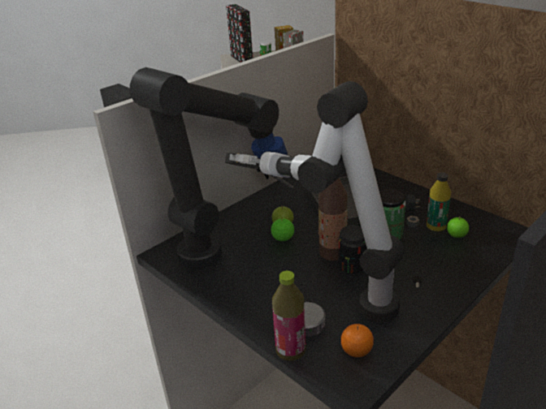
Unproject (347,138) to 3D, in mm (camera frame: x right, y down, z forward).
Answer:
(151, -135, 1098)

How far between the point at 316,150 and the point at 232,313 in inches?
18.56

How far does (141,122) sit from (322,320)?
67.5 cm

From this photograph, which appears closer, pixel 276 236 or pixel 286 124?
pixel 276 236

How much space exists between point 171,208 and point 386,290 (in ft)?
1.951

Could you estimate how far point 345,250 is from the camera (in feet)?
4.565

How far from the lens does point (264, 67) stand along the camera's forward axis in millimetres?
1643

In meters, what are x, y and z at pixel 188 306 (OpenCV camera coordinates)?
(-0.272, 0.331, 1.787)

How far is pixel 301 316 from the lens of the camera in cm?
114.5

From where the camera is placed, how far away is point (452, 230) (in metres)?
1.511

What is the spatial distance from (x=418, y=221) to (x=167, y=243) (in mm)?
736

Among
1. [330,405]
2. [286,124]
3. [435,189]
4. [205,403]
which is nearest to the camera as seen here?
[330,405]

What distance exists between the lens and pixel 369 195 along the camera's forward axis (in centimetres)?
114.1

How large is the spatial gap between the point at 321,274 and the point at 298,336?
0.298m

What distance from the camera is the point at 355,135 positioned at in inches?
43.12

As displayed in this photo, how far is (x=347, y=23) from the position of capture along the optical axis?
1771 millimetres

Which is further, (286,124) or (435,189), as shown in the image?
(286,124)

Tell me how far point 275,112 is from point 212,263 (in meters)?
0.449

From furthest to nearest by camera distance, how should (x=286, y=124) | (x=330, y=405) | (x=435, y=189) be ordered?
1. (x=286, y=124)
2. (x=435, y=189)
3. (x=330, y=405)

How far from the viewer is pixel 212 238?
154.6 centimetres

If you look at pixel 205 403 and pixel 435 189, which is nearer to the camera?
pixel 435 189

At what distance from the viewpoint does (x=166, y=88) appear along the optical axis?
1.200m

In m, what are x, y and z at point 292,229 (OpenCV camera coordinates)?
(0.057, 0.071, 1.552)
